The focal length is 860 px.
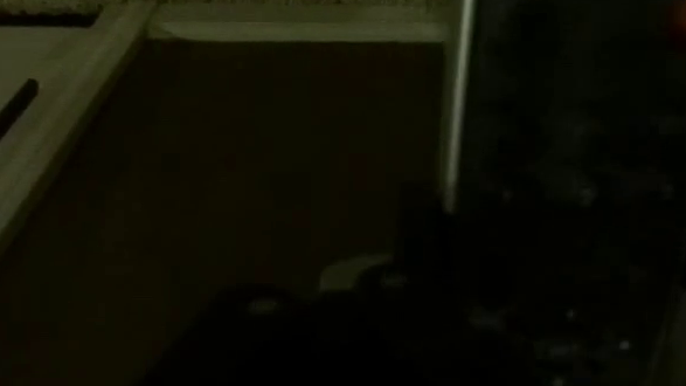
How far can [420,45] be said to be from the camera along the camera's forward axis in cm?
89.2

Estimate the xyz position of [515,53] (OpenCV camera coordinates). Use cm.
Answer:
(3.0, -2.4, 14.5)

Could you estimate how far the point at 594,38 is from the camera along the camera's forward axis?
14.2 centimetres

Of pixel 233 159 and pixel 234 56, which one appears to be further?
pixel 234 56

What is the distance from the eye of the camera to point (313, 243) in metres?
0.650

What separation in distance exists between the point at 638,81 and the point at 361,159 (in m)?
0.590

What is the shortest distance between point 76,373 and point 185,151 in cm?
24.5

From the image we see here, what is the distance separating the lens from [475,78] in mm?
149

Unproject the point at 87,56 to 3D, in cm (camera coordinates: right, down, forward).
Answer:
(-25.6, -13.8, 87.8)

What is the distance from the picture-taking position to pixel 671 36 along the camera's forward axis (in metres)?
0.141

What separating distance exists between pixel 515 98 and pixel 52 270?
549mm

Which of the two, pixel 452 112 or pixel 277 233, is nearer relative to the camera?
pixel 452 112

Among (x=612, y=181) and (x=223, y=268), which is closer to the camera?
(x=612, y=181)

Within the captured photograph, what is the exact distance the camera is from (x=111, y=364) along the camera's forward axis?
568mm

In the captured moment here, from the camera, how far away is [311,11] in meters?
0.956

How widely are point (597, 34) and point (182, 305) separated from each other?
19.68 inches

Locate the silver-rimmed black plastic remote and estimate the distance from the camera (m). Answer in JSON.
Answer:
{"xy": [590, 89], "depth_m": 0.146}

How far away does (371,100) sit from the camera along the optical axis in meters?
0.810
